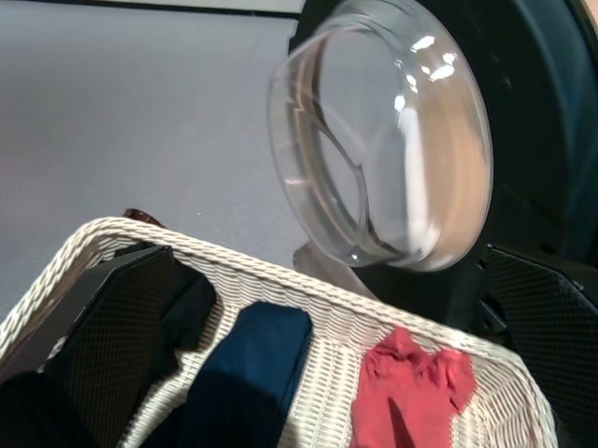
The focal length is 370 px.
Prompt: Please determine whether the navy garment @ (x=252, y=365) is closer to the camera than pixel (x=109, y=138). Answer yes or no.
Response: yes

Prompt: How far does pixel (x=14, y=200) lie from the point of view of this shot? Report lengths in inches.
Response: ~36.3 inches

Prompt: depth of pixel (x=66, y=112)
Report lengths in inches.
Response: ~45.5 inches

Prompt: I want to know how far pixel (x=316, y=35) is from the camera. Report lengths in inches.
Response: ~14.1 inches

Prompt: Depth to pixel (x=100, y=290), please. Report lengths in inches.
Response: ~3.0 inches

Prompt: Can you tell how far pixel (x=438, y=33) is from the camera? Report lengths in inches.
Response: ~10.6 inches

